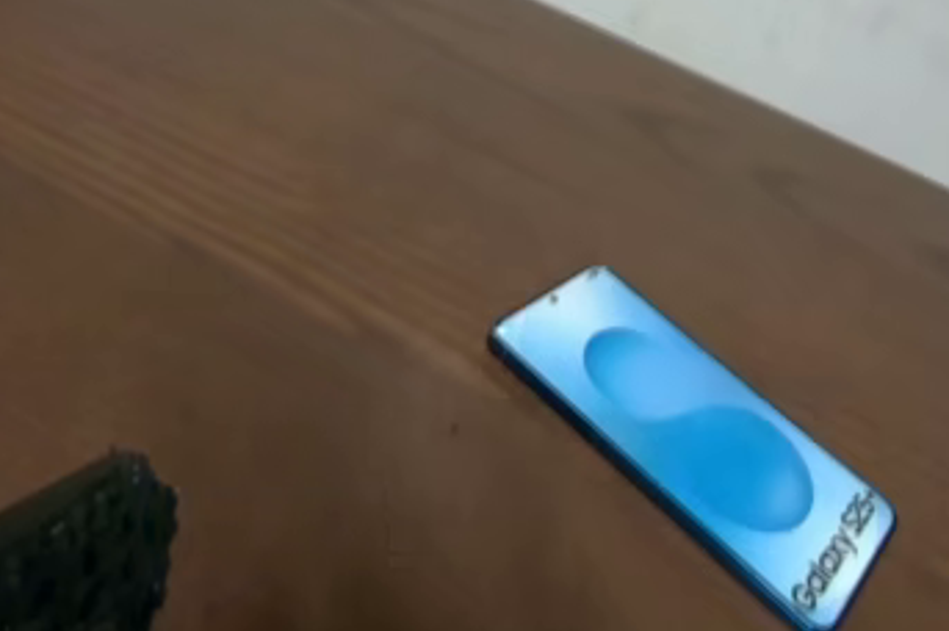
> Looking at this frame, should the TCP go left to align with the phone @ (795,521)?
No
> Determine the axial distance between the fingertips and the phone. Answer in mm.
164 mm
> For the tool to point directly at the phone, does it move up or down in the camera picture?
Down
